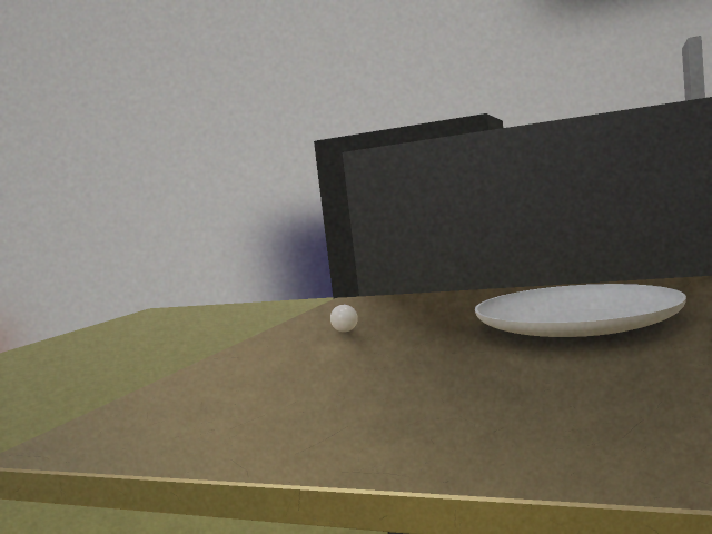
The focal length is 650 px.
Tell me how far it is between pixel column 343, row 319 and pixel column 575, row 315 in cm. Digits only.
33.9
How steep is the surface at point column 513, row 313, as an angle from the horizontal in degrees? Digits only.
19
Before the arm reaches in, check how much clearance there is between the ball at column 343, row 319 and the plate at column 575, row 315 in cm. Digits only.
18.9
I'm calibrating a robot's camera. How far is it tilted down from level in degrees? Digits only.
6
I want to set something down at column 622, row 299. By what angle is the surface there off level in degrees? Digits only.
24
